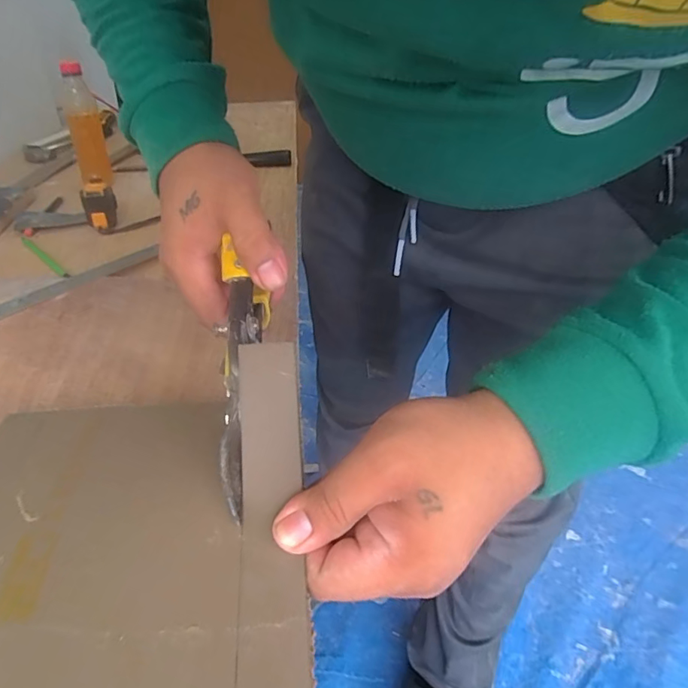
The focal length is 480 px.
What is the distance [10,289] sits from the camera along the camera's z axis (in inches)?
17.79

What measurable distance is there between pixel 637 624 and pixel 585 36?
991 mm

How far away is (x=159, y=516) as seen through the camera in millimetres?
220

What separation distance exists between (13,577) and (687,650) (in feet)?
3.419

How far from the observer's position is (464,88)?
267 millimetres

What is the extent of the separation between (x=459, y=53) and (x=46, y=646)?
30.4 cm

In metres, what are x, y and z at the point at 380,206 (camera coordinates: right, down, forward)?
(0.027, -0.127, 0.467)

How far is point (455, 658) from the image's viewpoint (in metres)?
0.673

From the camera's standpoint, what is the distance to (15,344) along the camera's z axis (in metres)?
0.376

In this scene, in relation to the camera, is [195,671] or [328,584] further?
[328,584]

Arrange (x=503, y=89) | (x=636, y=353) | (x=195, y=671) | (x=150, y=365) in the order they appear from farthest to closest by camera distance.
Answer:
(x=150, y=365)
(x=503, y=89)
(x=636, y=353)
(x=195, y=671)

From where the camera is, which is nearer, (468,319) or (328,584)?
(328,584)

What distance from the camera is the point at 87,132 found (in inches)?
28.12

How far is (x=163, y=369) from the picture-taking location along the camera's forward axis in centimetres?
36.2

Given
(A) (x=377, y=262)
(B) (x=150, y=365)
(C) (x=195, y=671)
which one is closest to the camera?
(C) (x=195, y=671)

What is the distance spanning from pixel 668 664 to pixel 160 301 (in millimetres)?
955

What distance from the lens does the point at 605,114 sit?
0.295 m

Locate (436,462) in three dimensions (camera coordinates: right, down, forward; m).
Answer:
(0.034, 0.049, 0.203)

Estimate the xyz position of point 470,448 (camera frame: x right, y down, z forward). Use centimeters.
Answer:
(4.8, 4.4, 20.9)

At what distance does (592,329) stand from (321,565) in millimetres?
160

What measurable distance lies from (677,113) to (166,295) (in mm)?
398

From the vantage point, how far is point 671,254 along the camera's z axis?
267 millimetres

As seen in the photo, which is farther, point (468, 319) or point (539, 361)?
point (468, 319)
